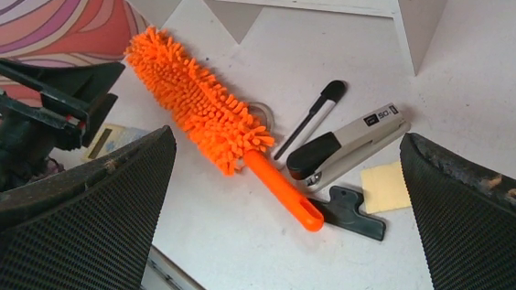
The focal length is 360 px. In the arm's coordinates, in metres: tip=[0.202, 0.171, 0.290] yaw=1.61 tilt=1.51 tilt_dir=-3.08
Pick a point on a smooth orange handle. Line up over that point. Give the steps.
Smooth orange handle: pixel (291, 198)
Spot straight below the gripper: (403, 268)
Offset right in the image: about -0.107 m
Offset up in the image: about 0.076 m
Image right, in the arm's axes = (cos(yaw), sin(yaw)) = (cos(1.61), sin(1.61)) = (-0.039, 0.999)
Image up, in the arm's axes = (-sin(yaw), cos(yaw)) = (-0.999, -0.039)
Move = offset right * image right + offset up * image up = -0.107 * (-0.039, 0.999) + 0.076 * (-0.999, -0.039) = (-0.072, -0.110) m
New position = tip + move = (0.202, 0.171) + (-0.072, -0.110) = (0.130, 0.061) m
Length of the move = sqrt((-0.072)^2 + (-0.110)^2) = 0.131 m
Lined up before the move (within 0.02 m)? 0.131 >= 0.02, so no
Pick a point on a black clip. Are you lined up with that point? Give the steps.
Black clip: pixel (340, 211)
Spot straight below the gripper: (403, 268)
Offset right in the image: about -0.057 m
Offset up in the image: about 0.060 m
Image right, in the arm's axes = (cos(yaw), sin(yaw)) = (cos(1.61), sin(1.61)) = (-0.039, 0.999)
Image up, in the arm's axes = (-sin(yaw), cos(yaw)) = (-0.999, -0.039)
Move = offset right * image right + offset up * image up = -0.057 * (-0.039, 0.999) + 0.060 * (-0.999, -0.039) = (-0.058, -0.059) m
New position = tip + move = (0.202, 0.171) + (-0.058, -0.059) = (0.144, 0.112) m
Length of the move = sqrt((-0.058)^2 + (-0.059)^2) = 0.083 m
Lined up (within 0.02 m)? 0.083 >= 0.02, so no
